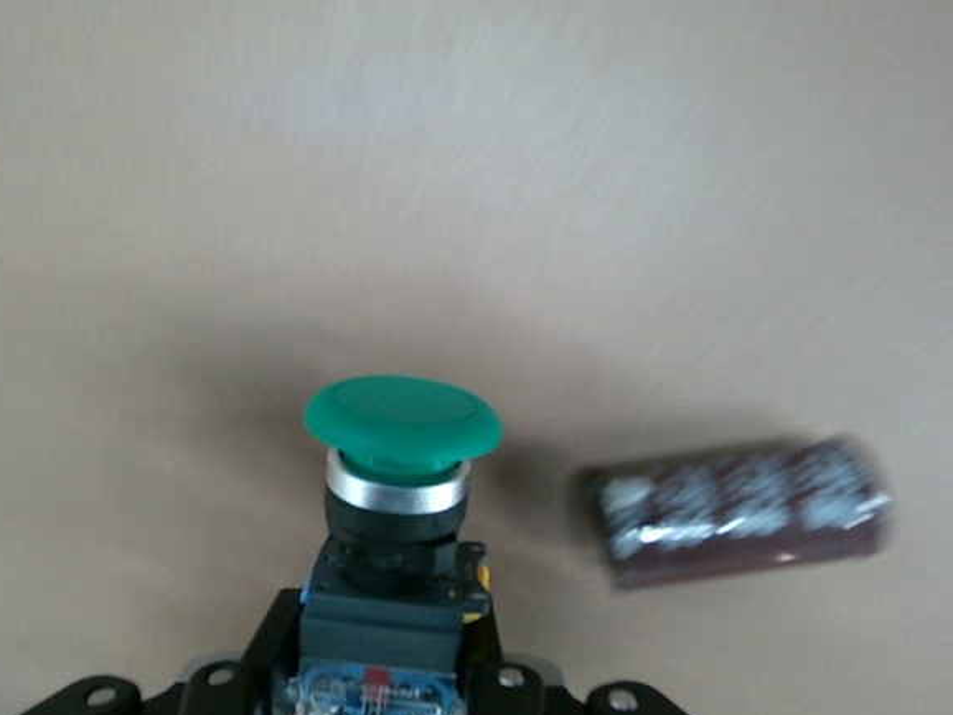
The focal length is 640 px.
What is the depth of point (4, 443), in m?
0.18
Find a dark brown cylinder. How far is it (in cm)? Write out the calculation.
Pixel: (739, 508)
Edge pixels: (595, 529), (886, 488)
Size in the image = √((886 - 595)² + (529 - 488)²) = 294 px
Real size ≈ 6.4 cm
Depth = focal length × real size / size in the image = 640 × 6.4 / 294 = 13.9 cm
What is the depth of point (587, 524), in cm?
17.1
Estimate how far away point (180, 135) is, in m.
0.16
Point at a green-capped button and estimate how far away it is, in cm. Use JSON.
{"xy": [401, 417], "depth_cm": 12.3}
